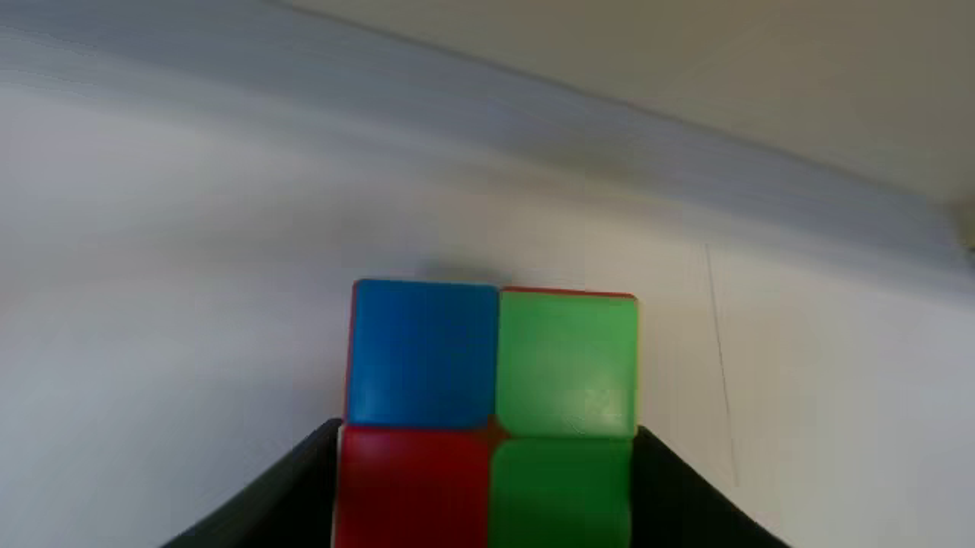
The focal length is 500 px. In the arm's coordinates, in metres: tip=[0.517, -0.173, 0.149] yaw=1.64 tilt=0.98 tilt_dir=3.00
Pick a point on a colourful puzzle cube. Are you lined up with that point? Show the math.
Colourful puzzle cube: at (491, 366)
Going straight down, the gripper lands at: (486, 431)
Offset right in the picture ~ -0.003 m
Offset up in the picture ~ 0.009 m
Picture right, in the arm's axes = (cos(yaw), sin(yaw)) = (cos(1.64), sin(1.64)) = (-0.069, 0.998)
Picture up, in the arm's axes = (-sin(yaw), cos(yaw)) = (-0.998, -0.069)
Move = offset right * picture right + offset up * picture up = -0.003 * (-0.069, 0.998) + 0.009 * (-0.998, -0.069) = (-0.009, -0.004) m
Goal = tip + move = (0.517, -0.173) + (-0.009, -0.004) = (0.508, -0.177) m
Length of the move = sqrt((-0.009)**2 + (-0.004)**2) = 0.010 m
Lined up (within 0.02 m)? 0.010 < 0.02, so yes
